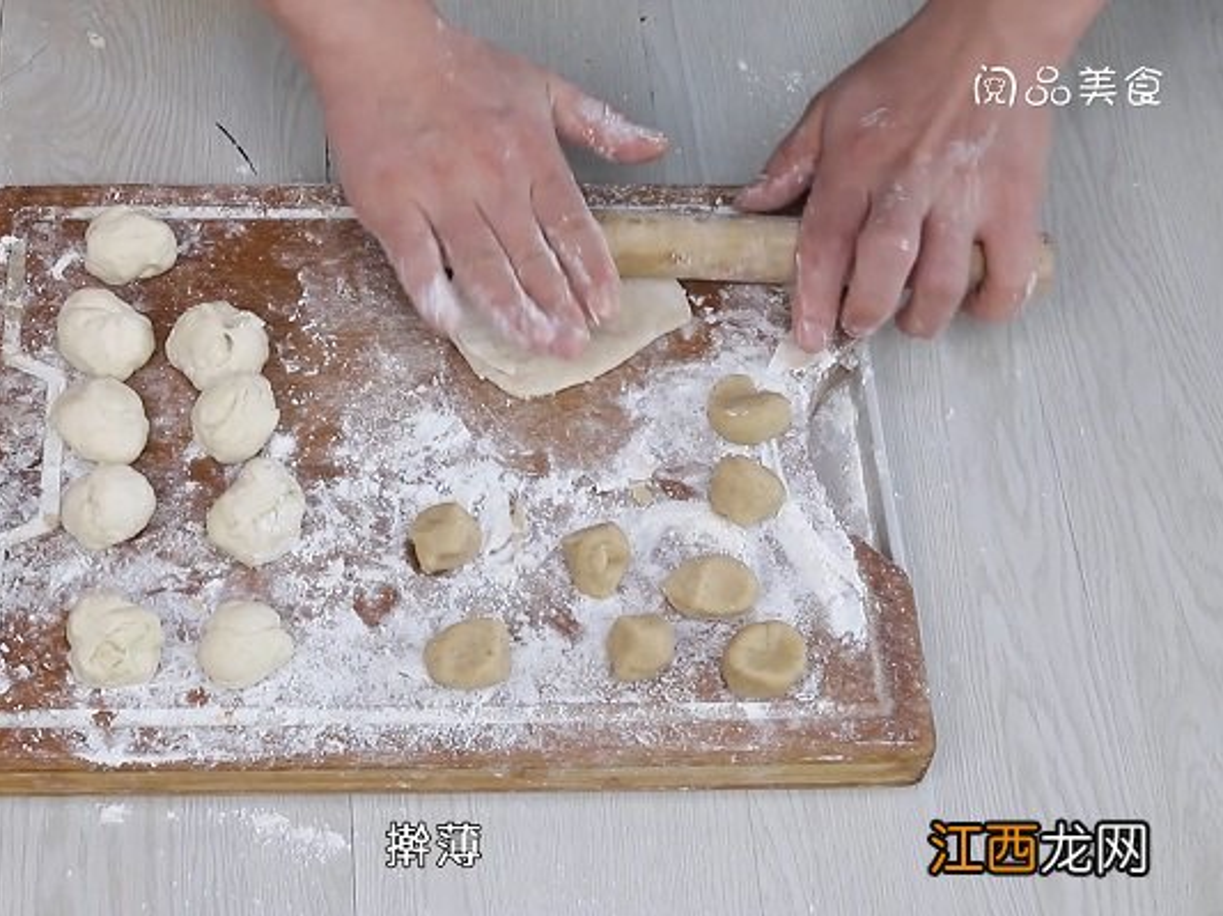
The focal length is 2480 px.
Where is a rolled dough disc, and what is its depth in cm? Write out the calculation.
Location: (595, 359)
Endpoints: (476, 373), (691, 311)
Size in the image = sqrt((691 - 476)^2 + (373 - 311)^2) = 224 px
Physical size ≈ 9.7 cm
Depth = focal length * physical size / size in the image = 2480 * 9.7 / 224 = 107.4 cm
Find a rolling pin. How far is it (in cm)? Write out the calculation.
Location: (733, 249)
Endpoints: (604, 235), (1054, 267)
Size in the image = sqrt((1054 - 604)^2 + (267 - 235)^2) = 451 px
Physical size ≈ 19.7 cm
Depth = focal length * physical size / size in the image = 2480 * 19.7 / 451 = 108.3 cm
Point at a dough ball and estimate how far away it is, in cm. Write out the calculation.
Location: (258, 515)
Endpoints: (237, 559), (281, 467)
Size in the image = sqrt((281 - 237)^2 + (559 - 467)^2) = 102 px
Physical size ≈ 4.2 cm
Depth = focal length * physical size / size in the image = 2480 * 4.2 / 102 = 102.1 cm
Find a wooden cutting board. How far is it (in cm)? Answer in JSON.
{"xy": [354, 538], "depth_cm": 104.4}
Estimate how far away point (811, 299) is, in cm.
107.5
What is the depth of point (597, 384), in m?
1.08
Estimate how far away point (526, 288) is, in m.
1.05
